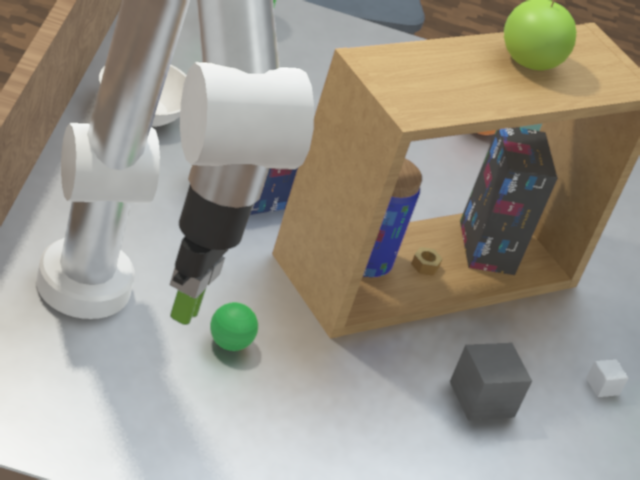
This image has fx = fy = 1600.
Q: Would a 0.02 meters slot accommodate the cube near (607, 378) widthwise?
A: No
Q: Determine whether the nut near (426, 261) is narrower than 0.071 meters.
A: Yes
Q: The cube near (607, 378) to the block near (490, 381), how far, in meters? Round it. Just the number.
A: 0.2
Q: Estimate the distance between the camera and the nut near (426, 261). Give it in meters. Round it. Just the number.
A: 2.0
